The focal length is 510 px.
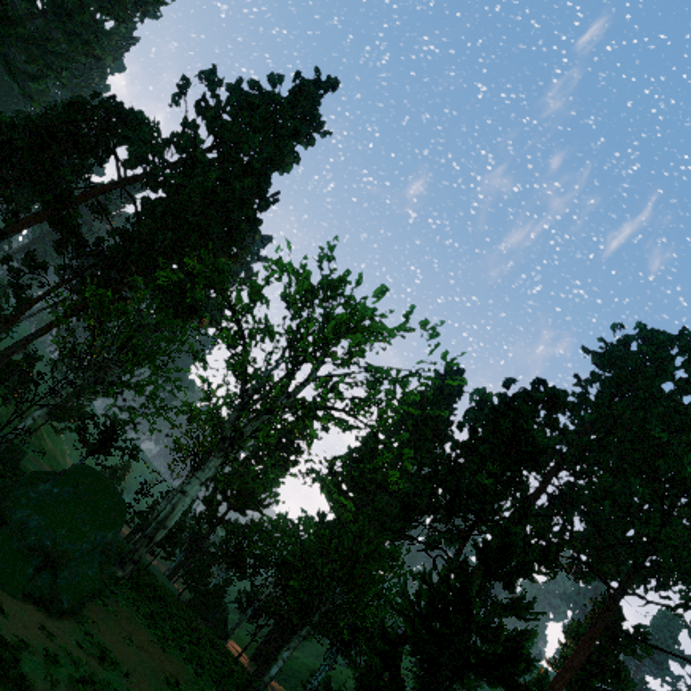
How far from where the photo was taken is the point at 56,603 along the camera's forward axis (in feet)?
58.0

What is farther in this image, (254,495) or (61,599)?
(254,495)

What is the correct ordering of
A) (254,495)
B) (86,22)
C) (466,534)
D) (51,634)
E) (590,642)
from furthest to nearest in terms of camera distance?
(86,22), (254,495), (590,642), (466,534), (51,634)

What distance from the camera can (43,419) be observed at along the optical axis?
207 feet

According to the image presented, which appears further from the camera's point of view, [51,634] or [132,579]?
[132,579]

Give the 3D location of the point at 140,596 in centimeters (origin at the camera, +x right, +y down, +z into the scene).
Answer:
(-1008, 1229, 2348)

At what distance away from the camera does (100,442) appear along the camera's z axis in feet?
124

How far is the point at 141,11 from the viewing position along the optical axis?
7634 centimetres

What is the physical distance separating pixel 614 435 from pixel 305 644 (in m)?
48.7

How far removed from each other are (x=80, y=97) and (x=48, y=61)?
42215mm

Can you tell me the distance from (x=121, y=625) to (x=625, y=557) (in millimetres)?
34524

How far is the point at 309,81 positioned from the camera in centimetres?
5024

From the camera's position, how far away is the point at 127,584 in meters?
23.7

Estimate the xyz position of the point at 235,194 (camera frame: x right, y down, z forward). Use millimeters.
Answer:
(-9419, -12567, 42445)

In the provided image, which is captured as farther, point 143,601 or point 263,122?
point 263,122

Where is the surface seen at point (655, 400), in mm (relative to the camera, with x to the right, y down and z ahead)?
(28534, 5251, 49458)

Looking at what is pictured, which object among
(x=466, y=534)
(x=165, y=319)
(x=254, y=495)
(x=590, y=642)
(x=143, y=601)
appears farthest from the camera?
(x=254, y=495)

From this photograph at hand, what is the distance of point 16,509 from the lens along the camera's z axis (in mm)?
18965

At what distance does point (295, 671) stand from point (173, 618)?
40687 mm

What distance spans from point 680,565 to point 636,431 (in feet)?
54.2

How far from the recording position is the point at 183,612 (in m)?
25.9

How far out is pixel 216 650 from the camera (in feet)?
81.3

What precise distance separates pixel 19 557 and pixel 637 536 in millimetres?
38999
